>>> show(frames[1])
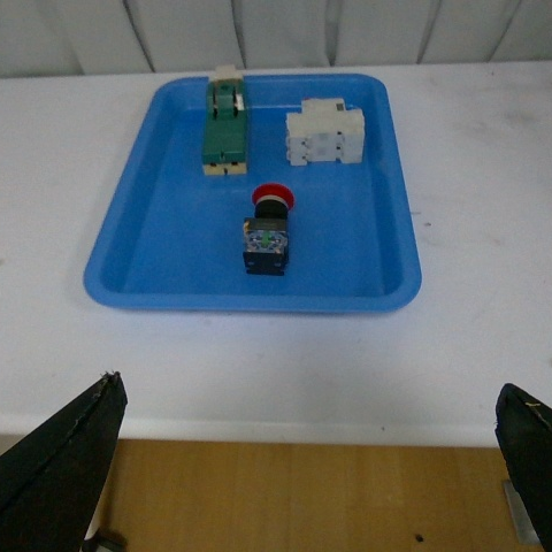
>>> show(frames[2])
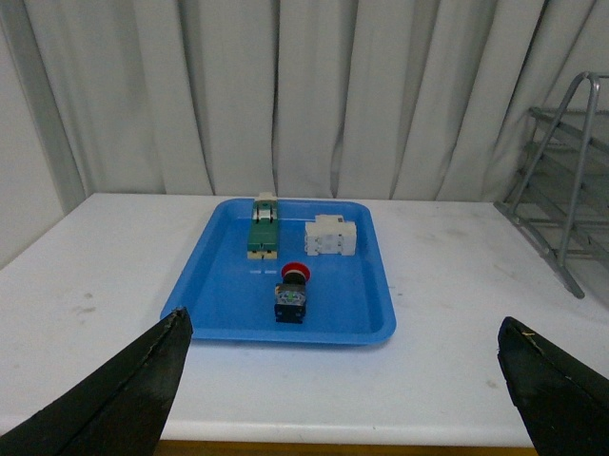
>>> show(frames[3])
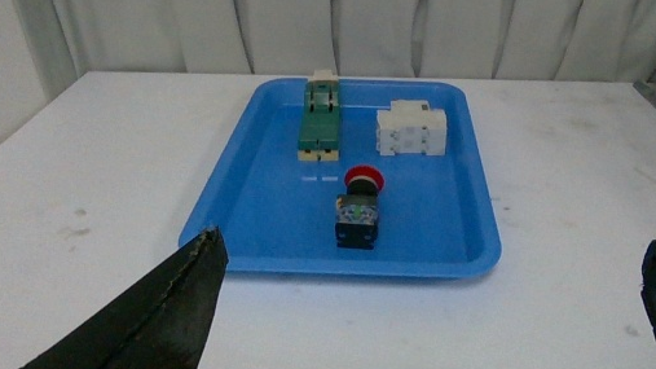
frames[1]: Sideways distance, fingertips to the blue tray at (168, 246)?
Left: 0.094 m.
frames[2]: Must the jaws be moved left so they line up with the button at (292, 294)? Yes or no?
Yes.
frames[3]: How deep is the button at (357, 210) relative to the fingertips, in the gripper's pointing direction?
About 0.285 m.
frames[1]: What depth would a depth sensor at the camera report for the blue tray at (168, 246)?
About 0.425 m.
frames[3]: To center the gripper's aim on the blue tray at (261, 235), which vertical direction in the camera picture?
Down.
